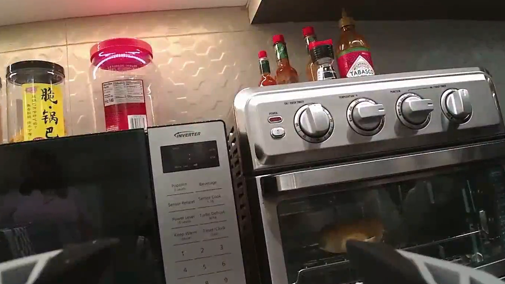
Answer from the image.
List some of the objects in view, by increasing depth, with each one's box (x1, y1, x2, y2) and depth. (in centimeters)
bread roll: [319, 219, 384, 254]; 45.0 cm
clear plastic jar: [6, 60, 67, 142]; 55.7 cm
hot sauce bottle: [336, 9, 375, 78]; 68.1 cm
clear plastic jar: [89, 38, 158, 132]; 68.3 cm
hot sauce bottle: [272, 34, 299, 84]; 70.5 cm

